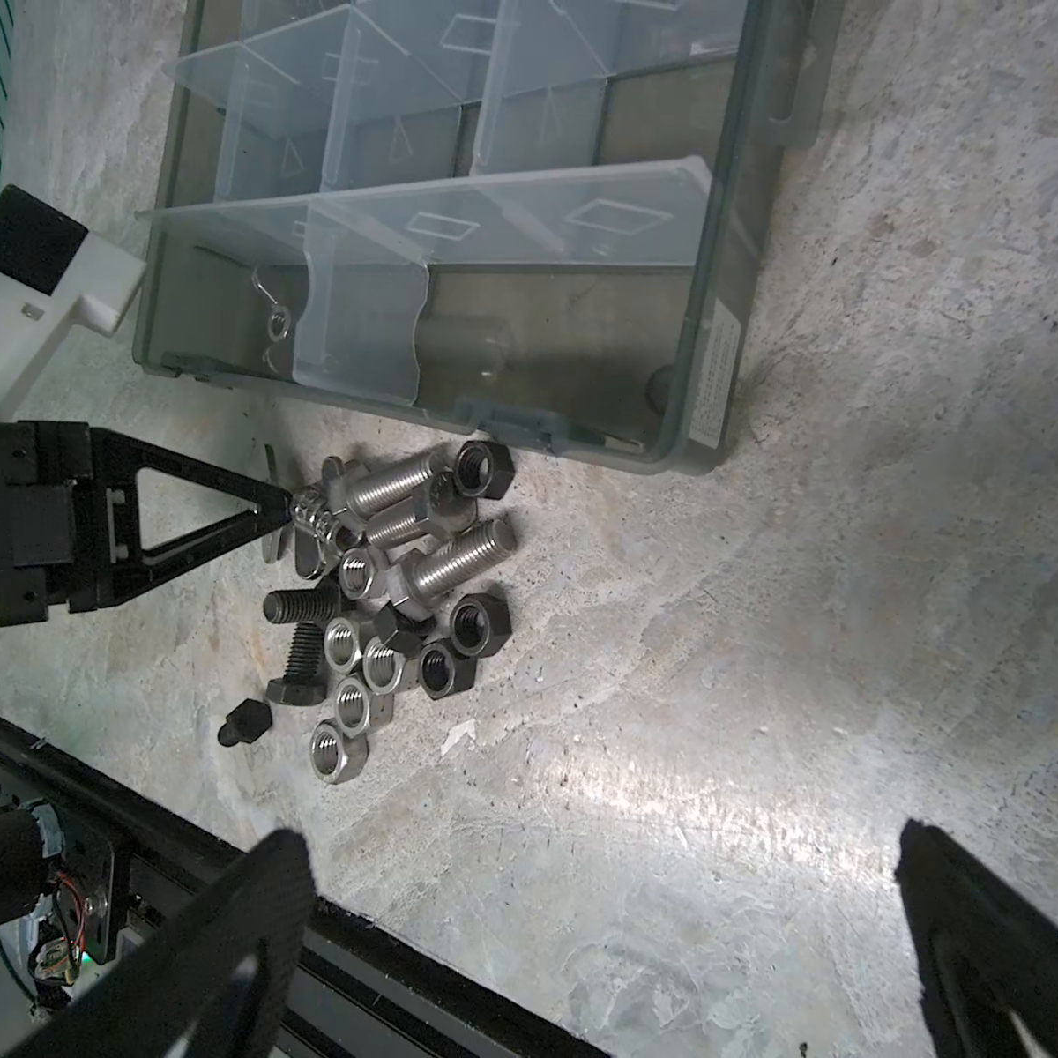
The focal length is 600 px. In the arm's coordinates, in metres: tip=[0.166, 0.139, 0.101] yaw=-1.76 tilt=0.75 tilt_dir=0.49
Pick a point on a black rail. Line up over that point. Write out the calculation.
Black rail: pixel (370, 963)
Spot straight below the gripper: (757, 728)
Offset right in the image ≈ -0.167 m
Offset up in the image ≈ -0.107 m
Image right, in the arm's axes = (cos(yaw), sin(yaw)) = (cos(-1.76), sin(-1.76)) = (-0.188, -0.982)
Image up, in the arm's axes = (-sin(yaw), cos(yaw)) = (0.982, -0.188)
Move = offset right · image right + offset up · image up = -0.167 · (-0.188, -0.982) + (-0.107) · (0.982, -0.188) = (-0.074, 0.184) m
Target = tip + move = (0.166, 0.139) + (-0.074, 0.184) = (0.092, 0.323) m
Distance to move = √((-0.074)² + 0.184²) = 0.198 m
Lined up before moving (within 0.02 m)? 0.198 ≥ 0.02, so no
